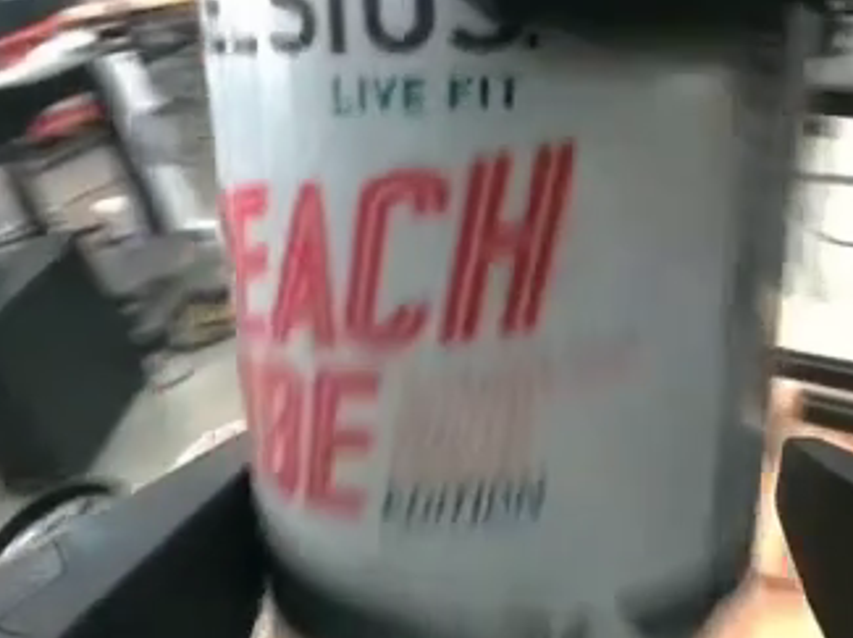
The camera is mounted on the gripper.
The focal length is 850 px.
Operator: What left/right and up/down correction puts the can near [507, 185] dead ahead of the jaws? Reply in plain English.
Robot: The move is 0.6 cm left and 4.3 cm up.
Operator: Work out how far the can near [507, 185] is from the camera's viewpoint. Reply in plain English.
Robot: About 6.5 cm from the camera.
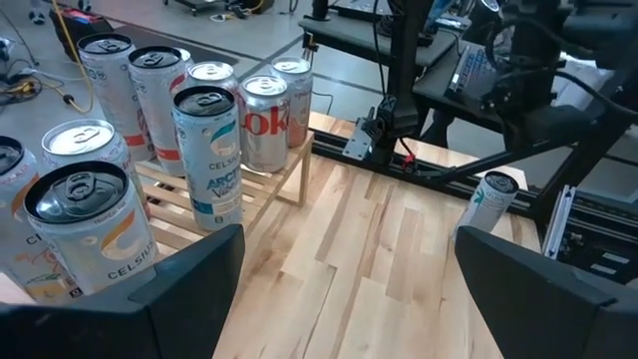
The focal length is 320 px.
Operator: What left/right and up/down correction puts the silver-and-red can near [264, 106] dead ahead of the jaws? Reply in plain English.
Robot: The move is 7.9 cm left and 0.9 cm up.
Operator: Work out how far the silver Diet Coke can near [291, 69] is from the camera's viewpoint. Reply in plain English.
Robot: About 44.1 cm from the camera.
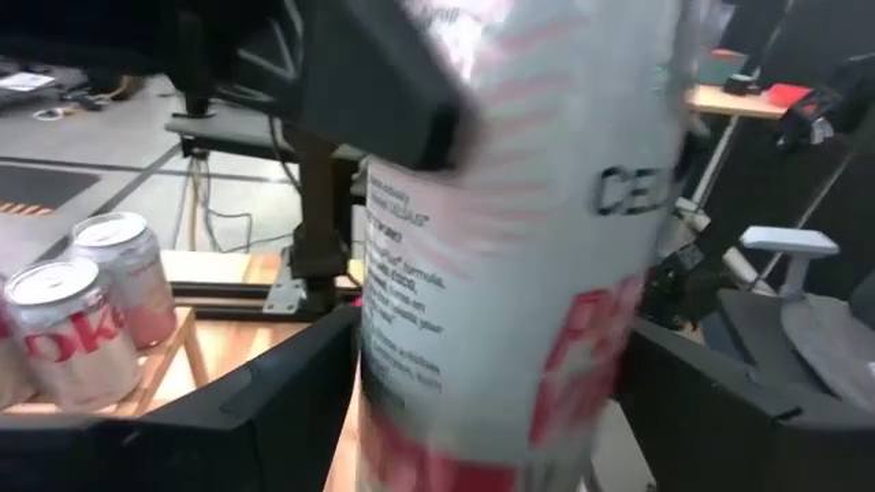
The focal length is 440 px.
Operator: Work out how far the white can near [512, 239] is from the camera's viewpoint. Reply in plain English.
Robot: About 6.2 cm from the camera.
